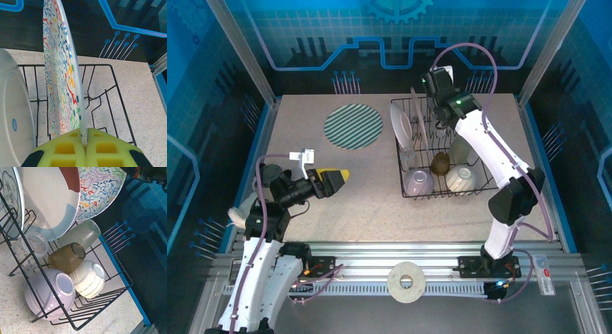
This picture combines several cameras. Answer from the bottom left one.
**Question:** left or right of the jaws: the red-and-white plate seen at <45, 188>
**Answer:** left

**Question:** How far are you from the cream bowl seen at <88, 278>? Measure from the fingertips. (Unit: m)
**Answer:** 0.417

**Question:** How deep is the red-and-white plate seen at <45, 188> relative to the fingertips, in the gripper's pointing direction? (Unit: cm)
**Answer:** 38.3

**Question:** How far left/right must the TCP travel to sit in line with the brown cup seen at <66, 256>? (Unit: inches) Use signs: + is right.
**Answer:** -2.7

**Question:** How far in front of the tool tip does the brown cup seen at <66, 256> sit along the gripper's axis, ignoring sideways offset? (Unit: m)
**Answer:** 0.354

